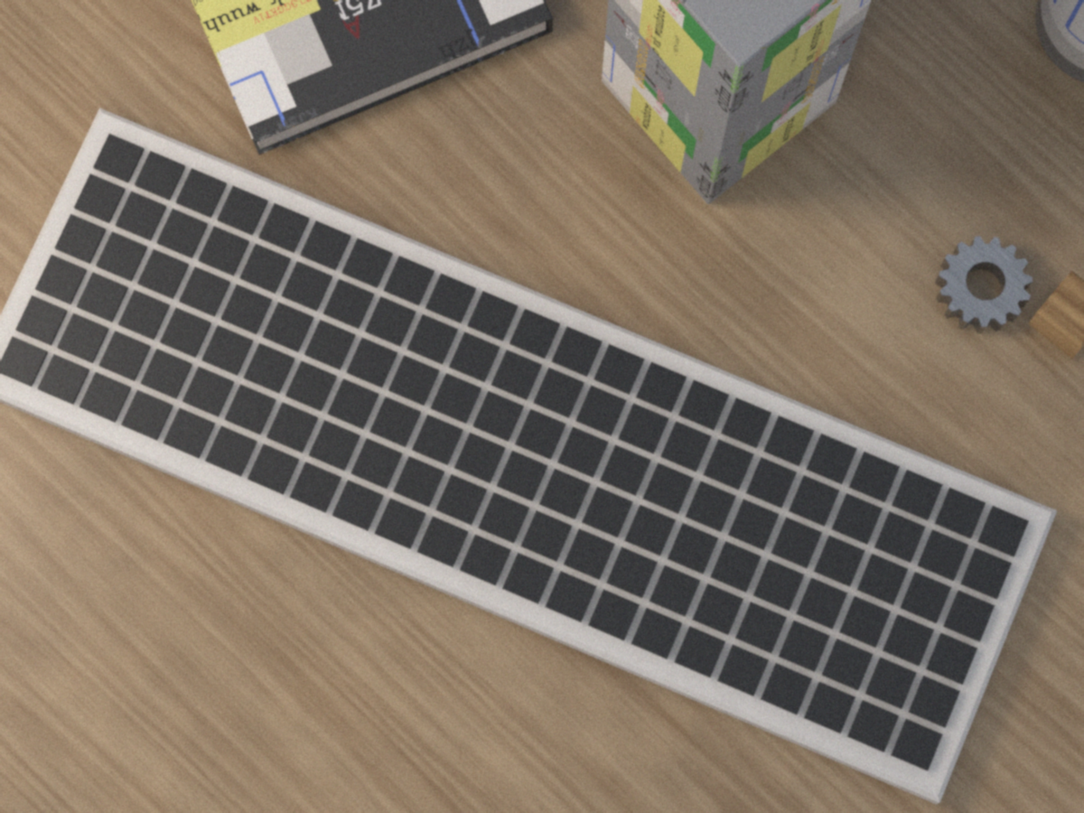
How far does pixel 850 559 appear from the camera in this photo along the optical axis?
1217 millimetres

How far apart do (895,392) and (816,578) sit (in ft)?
0.29

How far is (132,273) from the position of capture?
1.24 metres

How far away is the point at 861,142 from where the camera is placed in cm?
127.0

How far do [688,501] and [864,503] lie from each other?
7.2 centimetres

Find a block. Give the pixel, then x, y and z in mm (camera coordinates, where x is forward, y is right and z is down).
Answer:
(1063, 316), at (1231, 215, -37)

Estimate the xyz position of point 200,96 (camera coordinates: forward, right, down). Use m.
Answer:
(1.272, -0.146, -0.132)

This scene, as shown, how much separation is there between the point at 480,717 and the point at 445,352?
0.495ft

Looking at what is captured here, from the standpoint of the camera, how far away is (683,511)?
4.015 ft

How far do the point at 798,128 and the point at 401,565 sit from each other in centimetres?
25.0

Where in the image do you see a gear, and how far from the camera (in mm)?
(990,263), 1247 mm

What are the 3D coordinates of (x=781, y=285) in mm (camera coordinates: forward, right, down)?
(1257, 101, -51)

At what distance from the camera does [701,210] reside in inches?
49.74

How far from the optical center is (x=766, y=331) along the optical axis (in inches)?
49.34

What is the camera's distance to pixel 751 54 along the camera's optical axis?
1078 mm

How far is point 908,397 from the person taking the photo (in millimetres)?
1248
